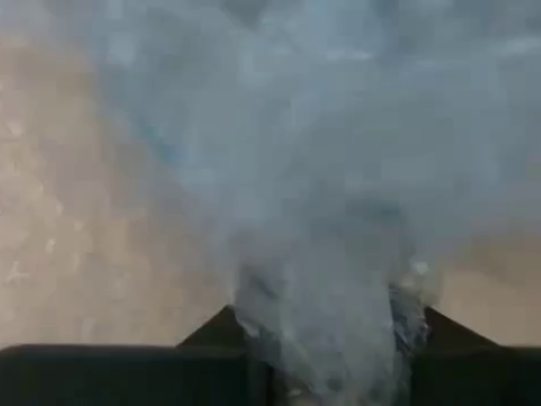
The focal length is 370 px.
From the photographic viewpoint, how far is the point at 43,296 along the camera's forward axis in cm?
14.1

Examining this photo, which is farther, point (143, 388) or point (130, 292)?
point (130, 292)

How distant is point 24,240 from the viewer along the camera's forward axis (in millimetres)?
151

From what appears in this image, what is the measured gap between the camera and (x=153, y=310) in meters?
0.138

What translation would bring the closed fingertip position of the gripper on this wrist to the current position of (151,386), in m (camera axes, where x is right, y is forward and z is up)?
(-0.023, -0.074, 0.001)

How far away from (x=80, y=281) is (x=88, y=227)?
0.076 feet

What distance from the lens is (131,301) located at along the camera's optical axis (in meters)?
0.140

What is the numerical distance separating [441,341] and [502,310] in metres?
0.115

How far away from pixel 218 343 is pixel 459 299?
0.127m

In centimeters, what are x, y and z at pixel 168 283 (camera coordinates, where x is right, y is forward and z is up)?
(-4.0, 14.3, -3.2)

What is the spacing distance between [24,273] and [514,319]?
0.199 metres

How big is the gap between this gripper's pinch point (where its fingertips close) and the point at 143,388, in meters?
0.078

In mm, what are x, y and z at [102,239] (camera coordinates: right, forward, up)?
(-70, 151, -15)

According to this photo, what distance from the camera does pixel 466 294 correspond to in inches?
5.94

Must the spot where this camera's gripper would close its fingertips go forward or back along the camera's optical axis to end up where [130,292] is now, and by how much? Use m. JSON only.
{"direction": "forward", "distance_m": 0.032}

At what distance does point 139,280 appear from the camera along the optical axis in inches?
5.64

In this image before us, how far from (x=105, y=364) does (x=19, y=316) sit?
13.3cm

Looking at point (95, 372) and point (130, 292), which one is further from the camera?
point (130, 292)

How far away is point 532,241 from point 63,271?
0.672ft

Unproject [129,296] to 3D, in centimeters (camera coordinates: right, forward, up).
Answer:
(-5.5, 14.1, -3.6)

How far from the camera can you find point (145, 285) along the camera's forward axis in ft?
0.467

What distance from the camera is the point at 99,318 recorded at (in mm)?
137

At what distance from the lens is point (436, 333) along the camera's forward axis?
0.200ft
